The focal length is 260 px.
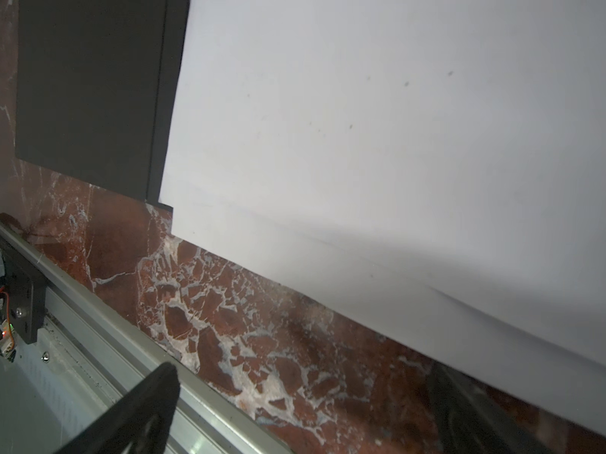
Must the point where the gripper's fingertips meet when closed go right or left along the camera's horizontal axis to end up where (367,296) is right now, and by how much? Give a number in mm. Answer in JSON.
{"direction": "right", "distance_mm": 27}

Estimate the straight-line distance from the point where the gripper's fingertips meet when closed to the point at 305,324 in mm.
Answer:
27

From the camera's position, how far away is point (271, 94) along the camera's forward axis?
11.9 cm

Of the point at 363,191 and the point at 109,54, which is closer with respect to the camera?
the point at 363,191

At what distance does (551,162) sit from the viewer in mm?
77

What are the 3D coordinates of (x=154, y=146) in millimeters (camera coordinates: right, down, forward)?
(-94, -47, 162)

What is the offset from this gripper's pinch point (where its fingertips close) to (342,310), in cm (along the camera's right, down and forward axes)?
(1.8, -1.8, 1.5)

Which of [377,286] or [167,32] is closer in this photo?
[377,286]

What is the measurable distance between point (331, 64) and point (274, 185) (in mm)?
53

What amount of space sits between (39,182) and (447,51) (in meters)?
0.35

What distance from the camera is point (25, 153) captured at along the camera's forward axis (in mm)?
260

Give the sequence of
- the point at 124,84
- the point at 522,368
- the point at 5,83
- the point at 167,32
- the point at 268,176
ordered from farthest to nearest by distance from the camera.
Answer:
the point at 5,83, the point at 124,84, the point at 167,32, the point at 268,176, the point at 522,368

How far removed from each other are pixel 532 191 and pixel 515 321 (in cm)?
3.9

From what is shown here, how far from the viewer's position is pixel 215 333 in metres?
0.15

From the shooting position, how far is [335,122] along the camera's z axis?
0.348 feet

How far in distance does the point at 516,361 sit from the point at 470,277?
2.8 cm

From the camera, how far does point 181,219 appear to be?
15.3 centimetres

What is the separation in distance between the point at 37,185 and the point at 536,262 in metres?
0.38

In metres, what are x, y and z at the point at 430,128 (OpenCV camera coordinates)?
(0.045, -0.033, 0.091)

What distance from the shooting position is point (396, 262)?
9.8cm

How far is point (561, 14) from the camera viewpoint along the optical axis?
7.4 centimetres

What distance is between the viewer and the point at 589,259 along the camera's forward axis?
7.4cm

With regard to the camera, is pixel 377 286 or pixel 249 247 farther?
pixel 249 247

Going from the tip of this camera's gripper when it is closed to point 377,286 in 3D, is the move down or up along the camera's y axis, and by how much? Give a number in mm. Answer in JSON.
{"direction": "up", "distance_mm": 29}

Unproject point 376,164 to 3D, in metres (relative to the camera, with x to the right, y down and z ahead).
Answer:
(0.028, -0.023, 0.100)

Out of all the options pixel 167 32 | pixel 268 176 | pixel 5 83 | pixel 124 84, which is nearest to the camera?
pixel 268 176

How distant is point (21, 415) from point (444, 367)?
18.27 inches
